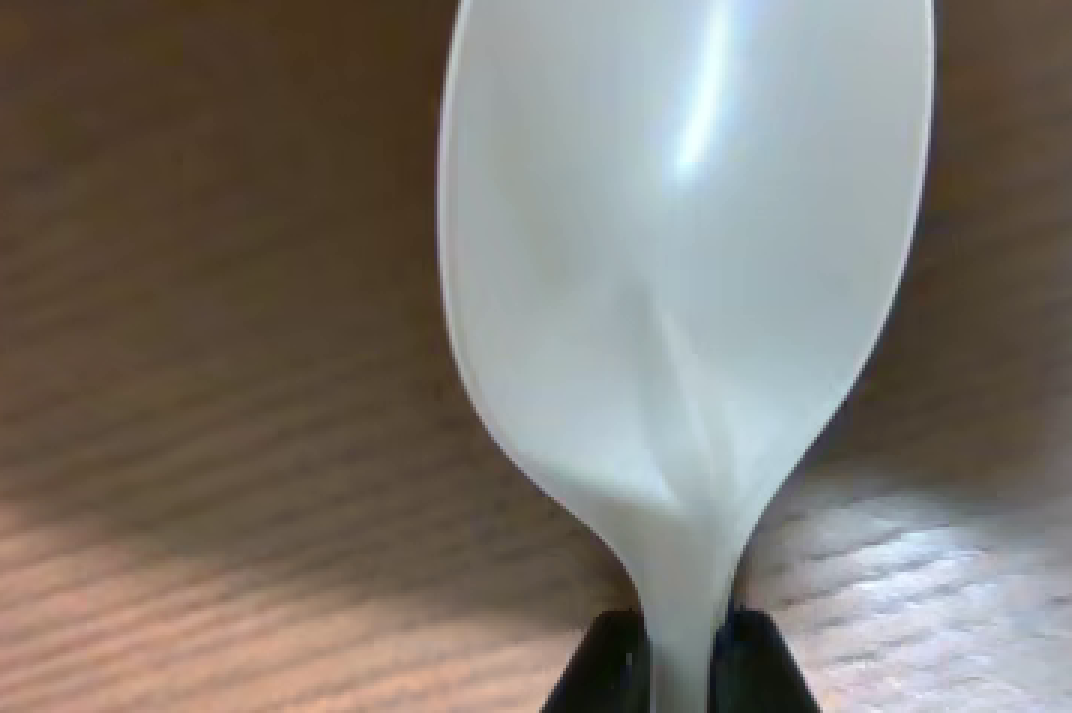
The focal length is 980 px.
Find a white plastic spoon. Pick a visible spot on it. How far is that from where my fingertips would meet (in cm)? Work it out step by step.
Where the fingertips would meet: pixel (660, 664), depth ≈ 9.5 cm
White plastic spoon: pixel (687, 169), depth ≈ 7.8 cm
Ahead = object depth - fingertip depth = 7.8 - 9.5 = -1.7 cm
Right of the fingertips ≈ 0.2 cm
Down from the fingertips ≈ -4.6 cm
Total distance = sqrt(ahead^2 + right^2 + down^2) = sqrt((-1.7)^2 + 0.2^2 + (-4.6)^2) = 4.9 cm
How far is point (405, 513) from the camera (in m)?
0.098
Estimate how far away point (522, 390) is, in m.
0.086
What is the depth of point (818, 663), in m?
0.104
